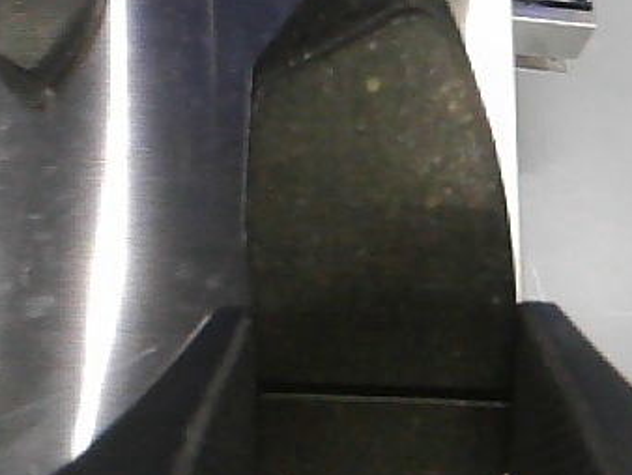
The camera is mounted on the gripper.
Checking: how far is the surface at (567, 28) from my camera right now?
102.8 cm

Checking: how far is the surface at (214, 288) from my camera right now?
31.7 cm

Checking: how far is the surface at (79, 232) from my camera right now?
33.0 cm

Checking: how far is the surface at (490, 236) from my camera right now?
11.6 cm

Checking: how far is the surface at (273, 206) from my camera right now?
11.8 cm

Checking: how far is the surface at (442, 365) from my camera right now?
12.1 cm

